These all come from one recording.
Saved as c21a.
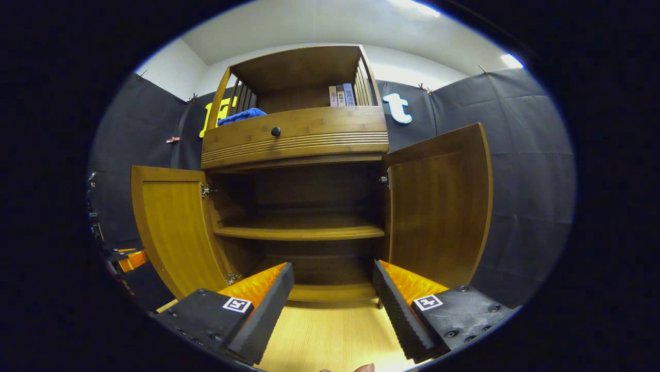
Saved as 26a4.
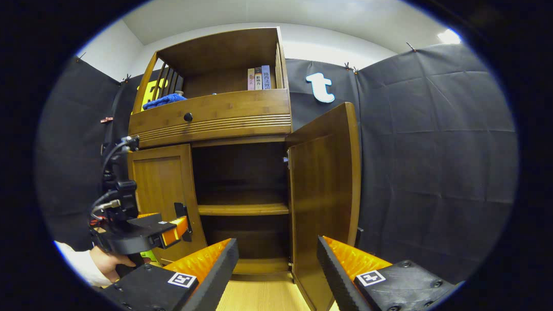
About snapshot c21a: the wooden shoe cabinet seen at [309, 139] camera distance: 40.2 cm
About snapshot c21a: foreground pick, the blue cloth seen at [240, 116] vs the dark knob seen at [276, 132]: the dark knob
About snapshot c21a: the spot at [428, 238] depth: 24.2 cm
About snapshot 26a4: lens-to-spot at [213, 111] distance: 43.2 cm
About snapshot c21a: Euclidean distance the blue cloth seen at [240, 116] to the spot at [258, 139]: 16.7 cm
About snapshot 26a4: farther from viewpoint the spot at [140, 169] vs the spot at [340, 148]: the spot at [140, 169]
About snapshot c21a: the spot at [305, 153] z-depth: 40.1 cm
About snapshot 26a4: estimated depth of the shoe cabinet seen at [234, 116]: 43.3 cm
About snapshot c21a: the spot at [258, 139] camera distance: 40.2 cm
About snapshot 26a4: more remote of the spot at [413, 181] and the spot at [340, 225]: the spot at [413, 181]
